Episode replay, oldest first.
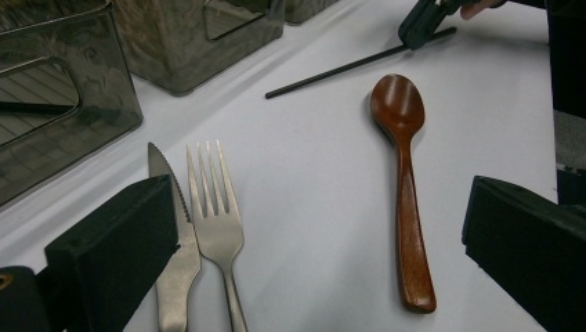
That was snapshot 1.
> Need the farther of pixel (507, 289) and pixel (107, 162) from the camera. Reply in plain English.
Pixel (107, 162) is more distant.
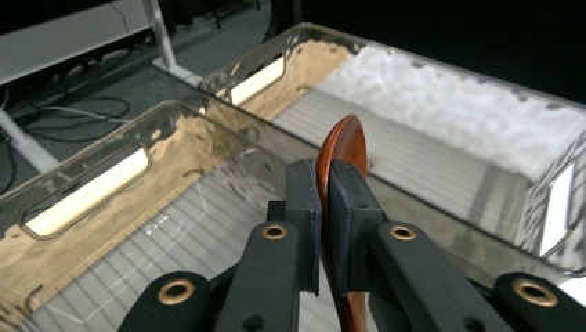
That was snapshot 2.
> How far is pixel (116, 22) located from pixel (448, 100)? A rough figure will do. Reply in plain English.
Somewhere around 158 cm.
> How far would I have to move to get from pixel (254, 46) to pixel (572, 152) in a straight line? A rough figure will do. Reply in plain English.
About 184 cm.
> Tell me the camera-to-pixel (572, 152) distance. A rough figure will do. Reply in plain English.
Roughly 21 cm.
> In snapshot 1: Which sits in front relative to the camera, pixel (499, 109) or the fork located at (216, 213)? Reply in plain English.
The closer one is the fork located at (216, 213).
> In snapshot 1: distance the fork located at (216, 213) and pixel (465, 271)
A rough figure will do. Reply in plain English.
That's roughly 14 cm.
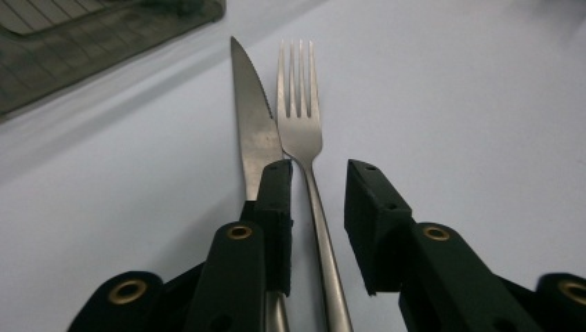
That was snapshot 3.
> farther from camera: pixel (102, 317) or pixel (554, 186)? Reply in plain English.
Pixel (554, 186), by depth.
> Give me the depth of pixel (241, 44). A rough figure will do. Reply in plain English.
Depth: 19 cm.
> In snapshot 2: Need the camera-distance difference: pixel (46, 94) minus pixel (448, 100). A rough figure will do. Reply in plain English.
Roughly 119 cm farther from the camera.
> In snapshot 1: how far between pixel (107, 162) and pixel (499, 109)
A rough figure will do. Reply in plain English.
Straight line: 31 cm.
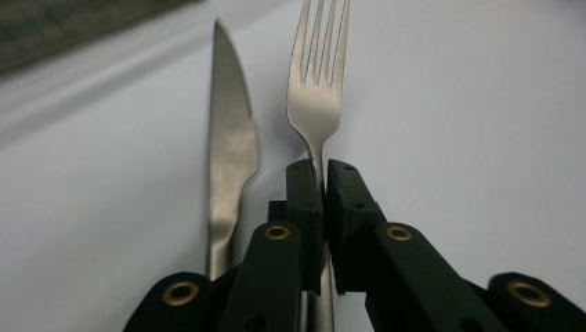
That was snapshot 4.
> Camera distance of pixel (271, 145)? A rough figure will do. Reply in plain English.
It's roughly 14 cm from the lens.
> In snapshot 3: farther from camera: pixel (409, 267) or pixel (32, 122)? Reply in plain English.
Pixel (32, 122), it's more distant.
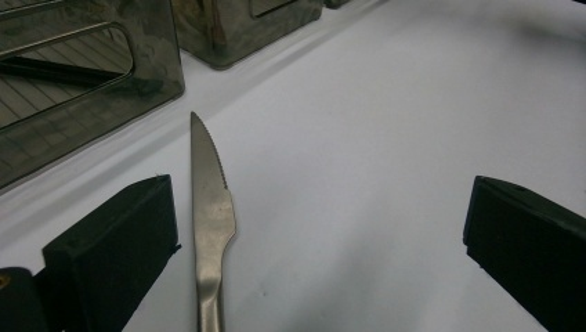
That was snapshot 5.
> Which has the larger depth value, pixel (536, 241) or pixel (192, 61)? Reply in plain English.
Pixel (192, 61) is more distant.
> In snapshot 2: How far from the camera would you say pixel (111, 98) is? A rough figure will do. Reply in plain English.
Depth: 146 cm.
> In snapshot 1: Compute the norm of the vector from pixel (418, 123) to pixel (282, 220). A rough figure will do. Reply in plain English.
Just about 12 cm.
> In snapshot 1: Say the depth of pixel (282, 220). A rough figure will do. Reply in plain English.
Estimated at 17 cm.
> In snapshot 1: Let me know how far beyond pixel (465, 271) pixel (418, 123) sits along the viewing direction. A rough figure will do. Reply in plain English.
Around 6 cm, I think.
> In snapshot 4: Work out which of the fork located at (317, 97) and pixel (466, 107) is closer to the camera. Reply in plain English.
The fork located at (317, 97) is in front.
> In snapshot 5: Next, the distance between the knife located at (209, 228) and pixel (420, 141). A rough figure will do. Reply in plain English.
The distance is about 16 cm.
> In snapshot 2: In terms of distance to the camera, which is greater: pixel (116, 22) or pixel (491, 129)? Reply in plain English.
Pixel (116, 22) lies farther out.
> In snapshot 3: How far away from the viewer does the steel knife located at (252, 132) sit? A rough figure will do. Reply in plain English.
About 16 cm.
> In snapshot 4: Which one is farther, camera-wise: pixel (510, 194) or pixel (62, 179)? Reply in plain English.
Pixel (510, 194) is farther.
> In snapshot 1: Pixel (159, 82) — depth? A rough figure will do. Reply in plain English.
About 23 cm from the camera.
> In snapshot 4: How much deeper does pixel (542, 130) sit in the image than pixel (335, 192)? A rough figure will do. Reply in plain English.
8 cm.
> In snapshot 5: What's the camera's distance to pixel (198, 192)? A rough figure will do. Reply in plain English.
16 cm or so.
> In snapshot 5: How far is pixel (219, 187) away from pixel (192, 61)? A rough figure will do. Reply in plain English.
They're about 13 cm apart.
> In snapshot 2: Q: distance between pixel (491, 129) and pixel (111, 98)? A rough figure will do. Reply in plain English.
approx 163 cm
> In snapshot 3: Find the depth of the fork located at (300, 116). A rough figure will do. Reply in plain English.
Its depth is about 17 cm.
